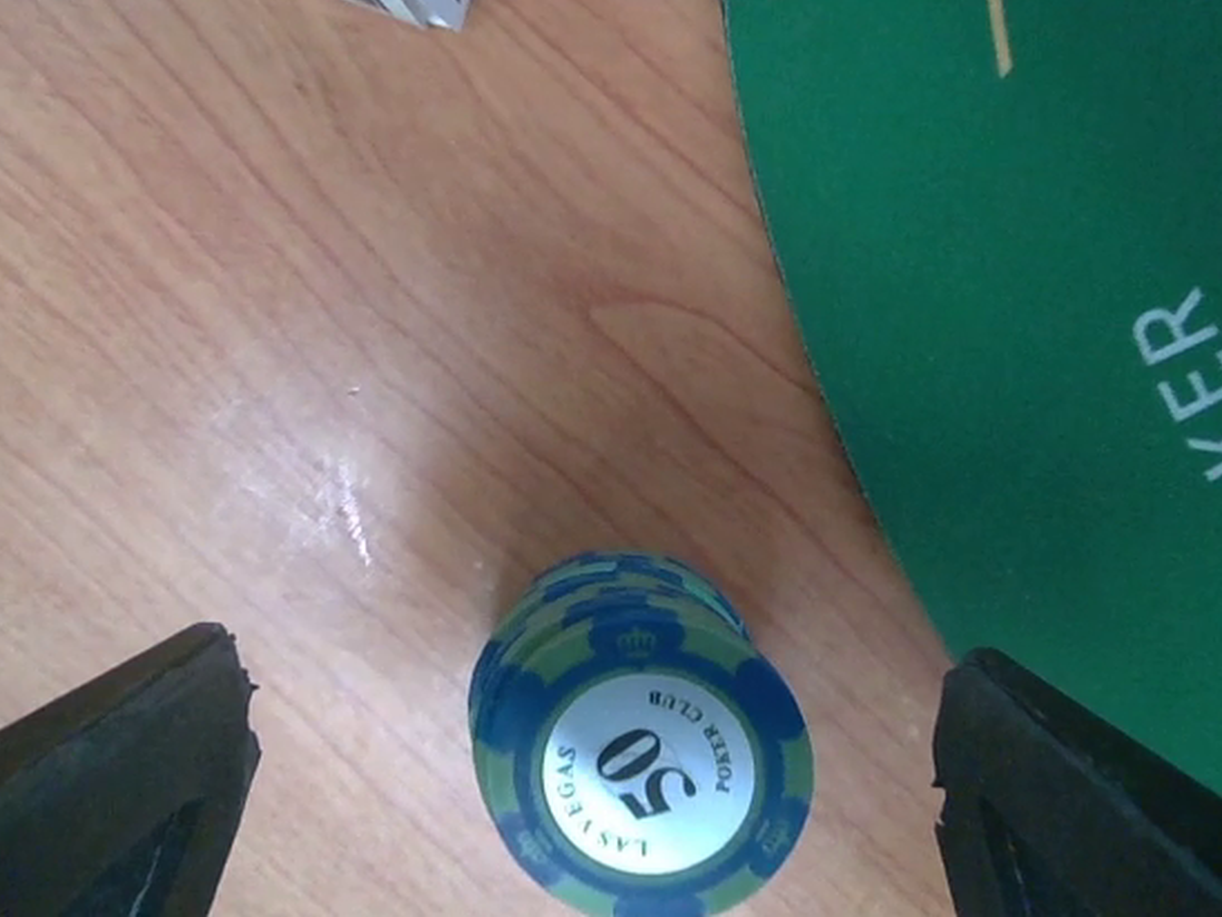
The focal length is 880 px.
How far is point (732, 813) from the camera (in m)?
0.103
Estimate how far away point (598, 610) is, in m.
0.105
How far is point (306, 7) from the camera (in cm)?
12.4
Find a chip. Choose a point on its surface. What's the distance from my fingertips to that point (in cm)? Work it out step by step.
Where the fingertips would meet: pixel (599, 689), depth ≈ 9.5 cm
Chip: pixel (641, 739), depth ≈ 10.1 cm
Ahead = object depth - fingertip depth = 10.1 - 9.5 = 0.6 cm
Right of the fingertips ≈ 0.5 cm
Down from the fingertips ≈ 0.8 cm
Total distance = √(ahead² + right² + down²) = √(0.6² + 0.5² + 0.8²) = 1.1 cm
